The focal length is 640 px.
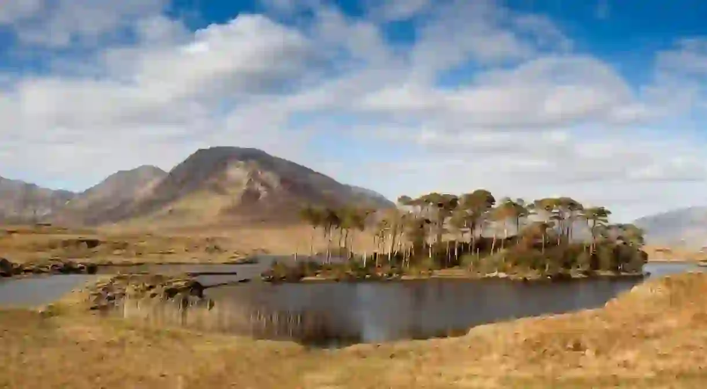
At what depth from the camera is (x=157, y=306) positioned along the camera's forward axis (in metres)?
48.5

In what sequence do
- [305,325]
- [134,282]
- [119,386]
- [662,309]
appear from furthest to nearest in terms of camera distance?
1. [134,282]
2. [305,325]
3. [662,309]
4. [119,386]

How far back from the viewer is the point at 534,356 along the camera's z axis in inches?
1013

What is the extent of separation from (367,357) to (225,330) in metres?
14.2

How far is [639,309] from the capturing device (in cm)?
3512

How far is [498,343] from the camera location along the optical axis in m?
28.5

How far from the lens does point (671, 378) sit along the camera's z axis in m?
21.5

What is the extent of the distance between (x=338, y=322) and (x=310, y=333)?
245 inches

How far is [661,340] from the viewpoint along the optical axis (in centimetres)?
2711

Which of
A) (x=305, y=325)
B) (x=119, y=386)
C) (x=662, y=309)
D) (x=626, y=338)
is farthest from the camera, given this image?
(x=305, y=325)

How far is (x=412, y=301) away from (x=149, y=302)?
26.1 m

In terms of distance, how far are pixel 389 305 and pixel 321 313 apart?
909cm

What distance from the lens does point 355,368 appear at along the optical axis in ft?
85.3

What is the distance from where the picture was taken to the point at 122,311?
4556 centimetres

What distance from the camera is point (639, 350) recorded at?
1004 inches

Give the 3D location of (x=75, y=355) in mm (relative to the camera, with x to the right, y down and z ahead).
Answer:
(-12193, 7069, 27875)

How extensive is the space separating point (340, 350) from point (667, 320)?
16114 millimetres

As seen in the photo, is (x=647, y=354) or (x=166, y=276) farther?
(x=166, y=276)

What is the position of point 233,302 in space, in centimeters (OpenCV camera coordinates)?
(-1122, 1005, 5925)

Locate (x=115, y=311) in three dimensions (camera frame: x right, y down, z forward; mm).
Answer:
(-17045, 8326, 45406)

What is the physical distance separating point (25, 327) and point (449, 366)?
2407 cm

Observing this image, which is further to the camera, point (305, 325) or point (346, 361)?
point (305, 325)
